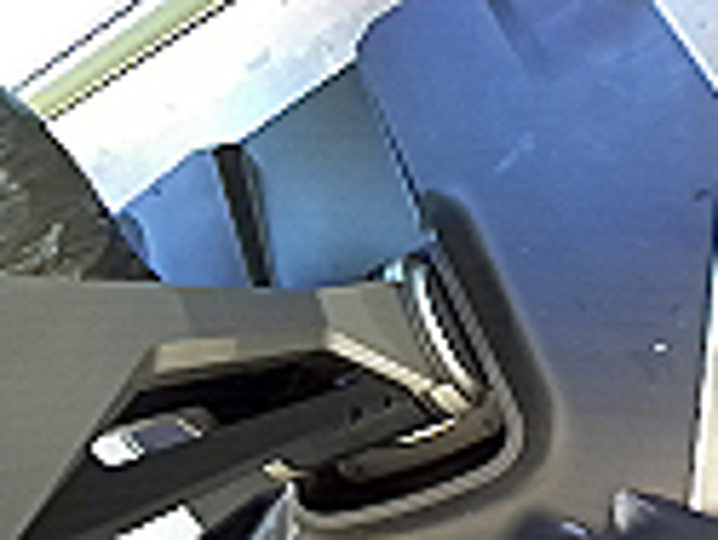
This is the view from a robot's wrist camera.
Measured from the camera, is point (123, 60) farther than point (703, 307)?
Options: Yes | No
Yes
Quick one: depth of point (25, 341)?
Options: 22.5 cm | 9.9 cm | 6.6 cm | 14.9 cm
14.9 cm
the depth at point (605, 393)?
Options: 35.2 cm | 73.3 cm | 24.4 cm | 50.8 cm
35.2 cm
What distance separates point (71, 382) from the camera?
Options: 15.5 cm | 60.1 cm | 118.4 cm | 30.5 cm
15.5 cm
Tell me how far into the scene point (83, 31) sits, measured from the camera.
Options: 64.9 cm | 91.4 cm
91.4 cm
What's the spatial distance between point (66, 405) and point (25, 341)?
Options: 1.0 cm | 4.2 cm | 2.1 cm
2.1 cm
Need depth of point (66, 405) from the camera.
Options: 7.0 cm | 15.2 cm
15.2 cm
